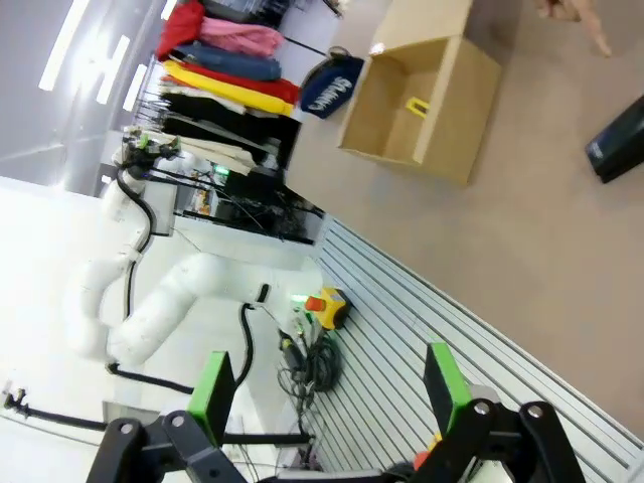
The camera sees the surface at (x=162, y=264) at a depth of 1644 millimetres.
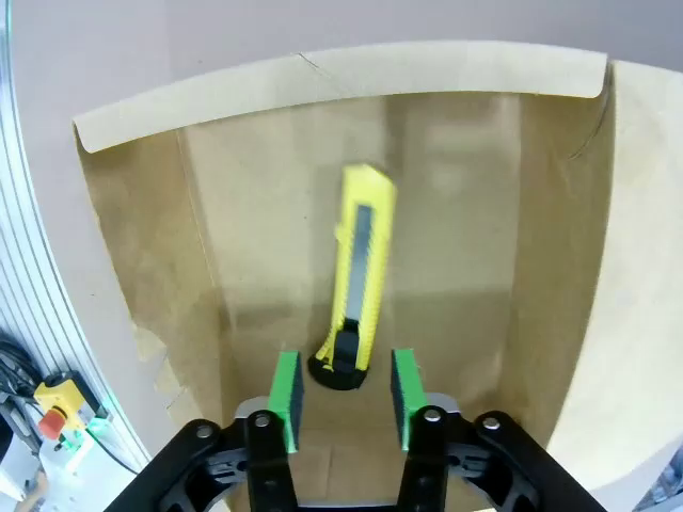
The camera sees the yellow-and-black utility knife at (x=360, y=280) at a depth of 200 millimetres.
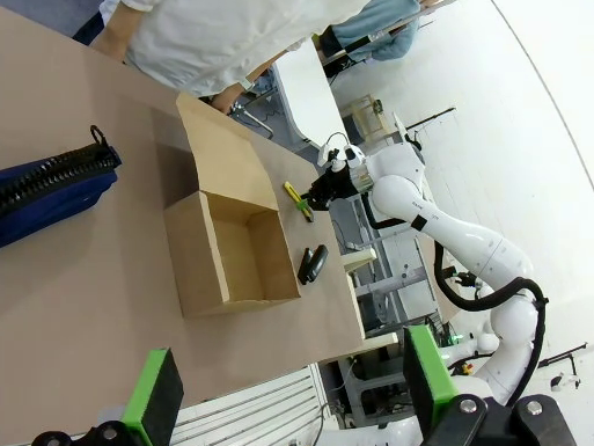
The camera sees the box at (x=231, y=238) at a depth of 817 millimetres.
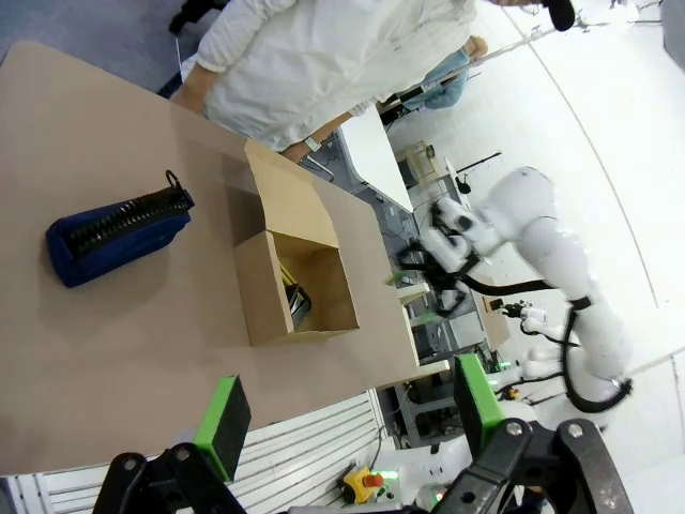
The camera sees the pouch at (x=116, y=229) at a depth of 380 millimetres.
